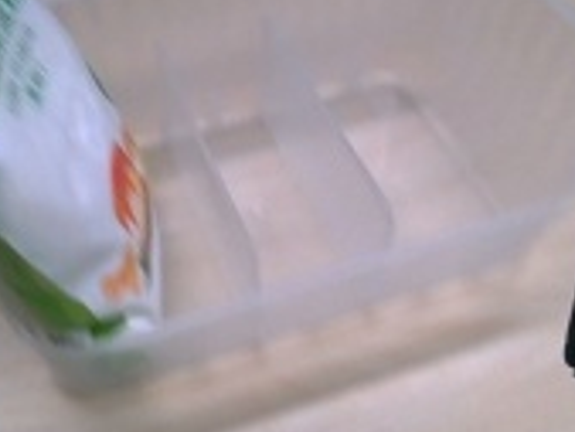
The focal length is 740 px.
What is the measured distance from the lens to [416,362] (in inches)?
11.99

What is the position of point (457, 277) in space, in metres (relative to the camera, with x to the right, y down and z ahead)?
(0.071, 0.026, 0.329)

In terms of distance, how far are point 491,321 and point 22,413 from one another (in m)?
0.19

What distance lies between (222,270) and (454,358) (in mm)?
102

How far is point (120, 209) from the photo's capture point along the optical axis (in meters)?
0.26

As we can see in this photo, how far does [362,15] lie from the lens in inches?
14.35

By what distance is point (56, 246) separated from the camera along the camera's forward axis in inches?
9.15

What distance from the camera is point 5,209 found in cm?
21.5

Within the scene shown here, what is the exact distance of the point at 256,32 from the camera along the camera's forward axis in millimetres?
347

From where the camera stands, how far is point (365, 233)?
29.9 centimetres

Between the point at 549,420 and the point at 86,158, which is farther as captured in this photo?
the point at 549,420

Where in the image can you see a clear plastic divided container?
[549,35]

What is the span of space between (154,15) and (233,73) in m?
0.06

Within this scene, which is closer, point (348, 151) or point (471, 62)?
point (348, 151)

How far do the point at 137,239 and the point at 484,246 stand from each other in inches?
5.40

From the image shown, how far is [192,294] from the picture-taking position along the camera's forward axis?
31.9 centimetres

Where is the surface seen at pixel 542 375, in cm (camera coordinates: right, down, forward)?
(9.8, 6.3, 30.5)
